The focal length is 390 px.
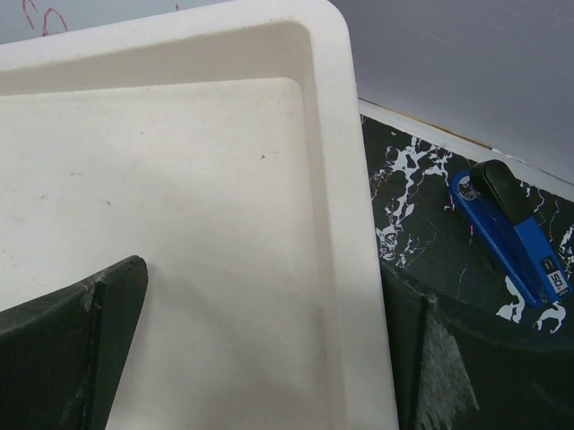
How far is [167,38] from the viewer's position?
16.0 cm

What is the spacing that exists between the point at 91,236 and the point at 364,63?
350mm

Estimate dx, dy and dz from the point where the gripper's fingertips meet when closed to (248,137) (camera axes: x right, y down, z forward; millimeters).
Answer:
(-3, -52, 16)

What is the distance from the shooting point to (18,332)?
73 mm

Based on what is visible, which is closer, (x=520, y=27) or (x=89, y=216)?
(x=89, y=216)

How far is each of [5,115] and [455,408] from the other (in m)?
0.21

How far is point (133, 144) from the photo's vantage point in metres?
0.17

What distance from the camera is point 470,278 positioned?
403 millimetres

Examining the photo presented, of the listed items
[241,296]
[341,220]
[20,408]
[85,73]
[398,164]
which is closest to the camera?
[20,408]

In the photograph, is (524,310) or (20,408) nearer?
(20,408)

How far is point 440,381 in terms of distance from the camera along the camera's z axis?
84 millimetres

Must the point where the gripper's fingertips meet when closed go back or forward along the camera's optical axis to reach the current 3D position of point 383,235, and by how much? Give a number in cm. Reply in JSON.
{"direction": "forward", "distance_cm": 26.4}

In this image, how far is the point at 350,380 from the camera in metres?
0.11

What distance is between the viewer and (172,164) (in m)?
0.17

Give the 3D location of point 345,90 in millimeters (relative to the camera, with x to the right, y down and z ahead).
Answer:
(21, -44, 138)

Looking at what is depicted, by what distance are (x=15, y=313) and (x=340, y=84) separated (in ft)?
0.39

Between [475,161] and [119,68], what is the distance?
1.279ft

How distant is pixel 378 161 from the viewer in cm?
43.4

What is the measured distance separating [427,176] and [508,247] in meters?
0.11

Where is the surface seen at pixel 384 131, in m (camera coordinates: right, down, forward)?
(0.110, -0.095, 0.445)

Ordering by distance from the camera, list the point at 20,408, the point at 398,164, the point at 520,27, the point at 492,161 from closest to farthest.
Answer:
1. the point at 20,408
2. the point at 520,27
3. the point at 492,161
4. the point at 398,164

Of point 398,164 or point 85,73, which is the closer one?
point 85,73

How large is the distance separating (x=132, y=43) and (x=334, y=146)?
100mm

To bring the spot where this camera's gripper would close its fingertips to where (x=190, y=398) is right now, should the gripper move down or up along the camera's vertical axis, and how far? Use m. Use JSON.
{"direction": "down", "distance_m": 0.049}

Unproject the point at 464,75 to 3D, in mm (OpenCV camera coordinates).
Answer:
(170, -134, 379)

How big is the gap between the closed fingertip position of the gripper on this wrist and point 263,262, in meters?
0.005

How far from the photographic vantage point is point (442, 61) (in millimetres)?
375
